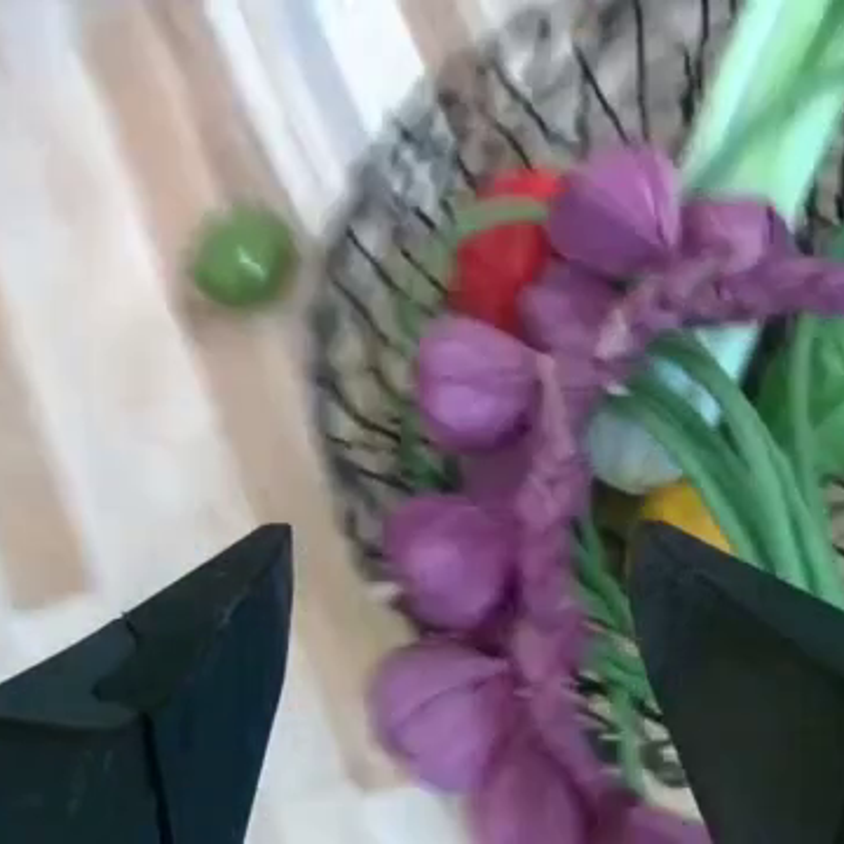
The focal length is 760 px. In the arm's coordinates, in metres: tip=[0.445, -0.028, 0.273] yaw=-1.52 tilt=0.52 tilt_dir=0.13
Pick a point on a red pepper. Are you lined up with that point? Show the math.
Red pepper: at (505, 223)
Spot straight below the gripper: (440, 553)
Gap right in the picture ≈ 0.029 m
Gap up in the picture ≈ 0.135 m
Picture right, in the arm's axes = (cos(yaw), sin(yaw)) = (cos(-1.52), sin(-1.52)) = (0.051, -0.999)
Picture up, in the arm's axes = (-sin(yaw), cos(yaw)) = (0.999, 0.051)
Move = gap right × picture right + gap up × picture up = 0.029 × (0.051, -0.999) + 0.135 × (0.999, 0.051) = (0.136, -0.022) m
Goal = tip + move = (0.445, -0.028) + (0.136, -0.022) = (0.581, -0.050) m
Distance to move = √(0.136² + (-0.022)²) = 0.138 m
Lined up (within 0.02 m)? 0.138 ≥ 0.02, so no
